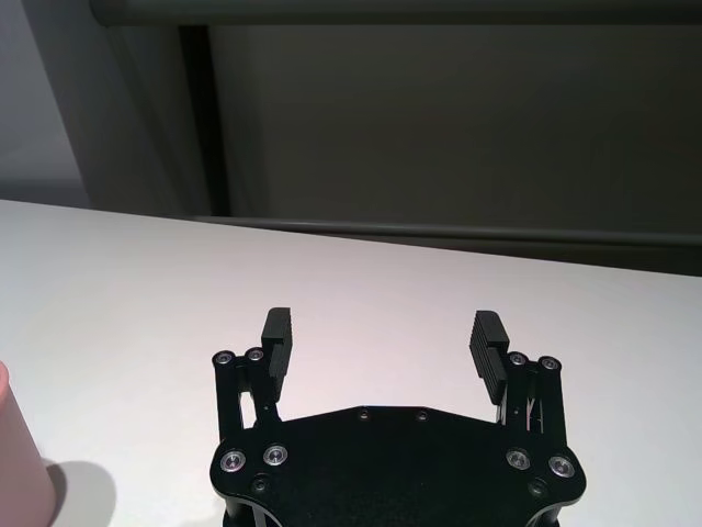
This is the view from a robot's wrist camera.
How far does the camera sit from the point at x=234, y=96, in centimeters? Its depth is about 88.7 cm.
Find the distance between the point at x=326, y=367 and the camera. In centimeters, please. About 31.2 cm from the camera.
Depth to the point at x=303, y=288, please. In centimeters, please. Somewhere near 40.1 cm.
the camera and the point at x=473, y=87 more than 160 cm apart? nope
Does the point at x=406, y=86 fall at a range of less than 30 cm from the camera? nope
